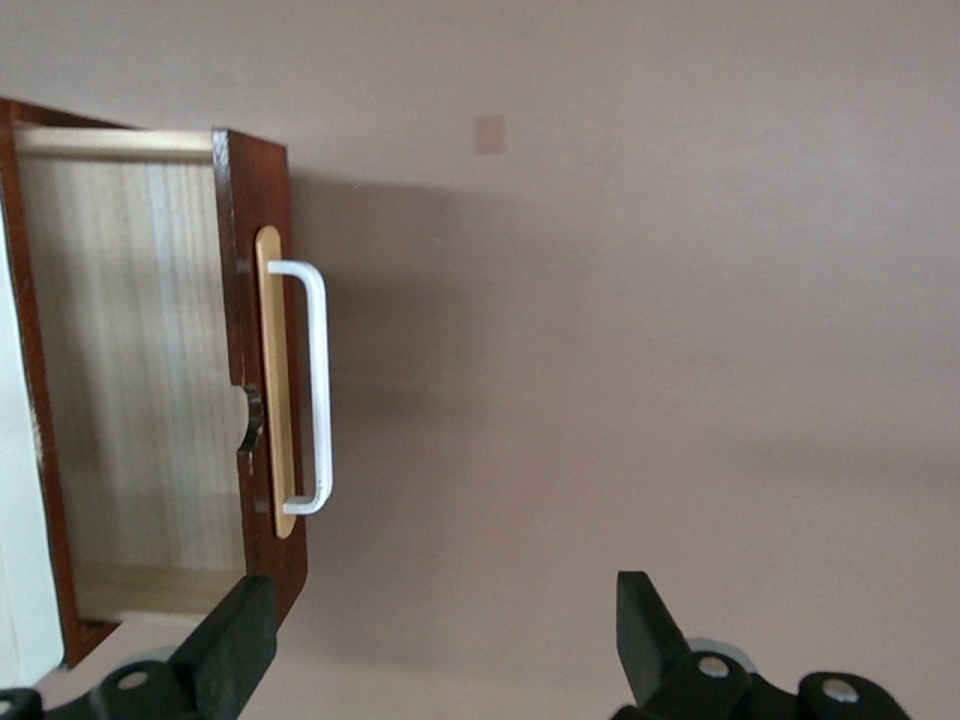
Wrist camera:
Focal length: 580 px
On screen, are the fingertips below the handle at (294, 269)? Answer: yes
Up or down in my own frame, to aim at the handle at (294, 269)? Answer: up
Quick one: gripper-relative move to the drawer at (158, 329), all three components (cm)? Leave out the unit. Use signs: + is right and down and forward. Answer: [-20.8, -4.0, +24.0]
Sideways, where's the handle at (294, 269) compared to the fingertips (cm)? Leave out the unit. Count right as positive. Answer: -10.2
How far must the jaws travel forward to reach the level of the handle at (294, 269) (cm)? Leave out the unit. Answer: 20.6
